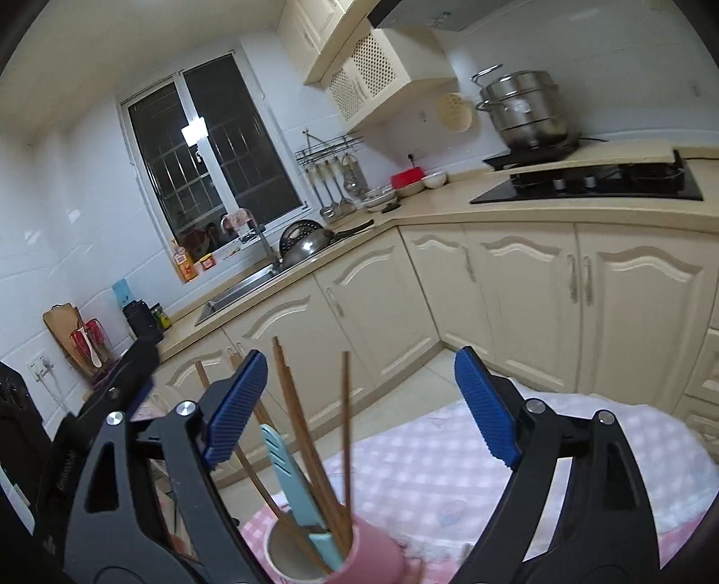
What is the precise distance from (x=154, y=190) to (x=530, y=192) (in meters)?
1.871

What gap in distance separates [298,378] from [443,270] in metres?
0.762

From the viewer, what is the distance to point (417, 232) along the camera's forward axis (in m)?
1.116

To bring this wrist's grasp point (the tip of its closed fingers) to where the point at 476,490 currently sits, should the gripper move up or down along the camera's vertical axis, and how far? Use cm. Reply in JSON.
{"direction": "down", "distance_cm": 17.7}

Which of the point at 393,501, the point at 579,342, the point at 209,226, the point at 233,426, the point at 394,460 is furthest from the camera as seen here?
the point at 209,226

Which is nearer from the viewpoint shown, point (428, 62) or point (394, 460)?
point (394, 460)

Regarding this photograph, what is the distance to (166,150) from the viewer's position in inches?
49.85

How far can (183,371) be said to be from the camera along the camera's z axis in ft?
2.971

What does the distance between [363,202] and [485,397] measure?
1683 mm

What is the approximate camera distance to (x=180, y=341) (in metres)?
0.893

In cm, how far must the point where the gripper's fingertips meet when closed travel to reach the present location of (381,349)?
119.5

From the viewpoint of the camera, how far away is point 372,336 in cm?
124.7

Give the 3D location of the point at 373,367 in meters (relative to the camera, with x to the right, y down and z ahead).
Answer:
(0.055, 0.431, 1.278)

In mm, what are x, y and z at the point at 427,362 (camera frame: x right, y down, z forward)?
(349, 462, 1418)

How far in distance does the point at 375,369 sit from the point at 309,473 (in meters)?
1.169

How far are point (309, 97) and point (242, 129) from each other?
0.474 meters

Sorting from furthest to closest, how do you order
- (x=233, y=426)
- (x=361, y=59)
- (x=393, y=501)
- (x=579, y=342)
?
(x=361, y=59) → (x=579, y=342) → (x=393, y=501) → (x=233, y=426)

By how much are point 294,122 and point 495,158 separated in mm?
1265

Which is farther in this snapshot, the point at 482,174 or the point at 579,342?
the point at 482,174

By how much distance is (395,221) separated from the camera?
3.927 feet

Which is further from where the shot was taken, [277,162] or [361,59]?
[277,162]

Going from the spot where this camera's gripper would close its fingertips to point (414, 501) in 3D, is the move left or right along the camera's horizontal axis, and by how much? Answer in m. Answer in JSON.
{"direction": "right", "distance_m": 0.054}

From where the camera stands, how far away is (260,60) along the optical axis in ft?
4.314

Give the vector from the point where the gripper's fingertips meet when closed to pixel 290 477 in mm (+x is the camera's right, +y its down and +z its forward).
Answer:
(-54, 112, 31)

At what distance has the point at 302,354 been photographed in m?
1.114

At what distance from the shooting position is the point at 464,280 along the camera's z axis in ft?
3.311

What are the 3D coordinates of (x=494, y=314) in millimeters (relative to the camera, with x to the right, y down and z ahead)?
(490, 139, 942)
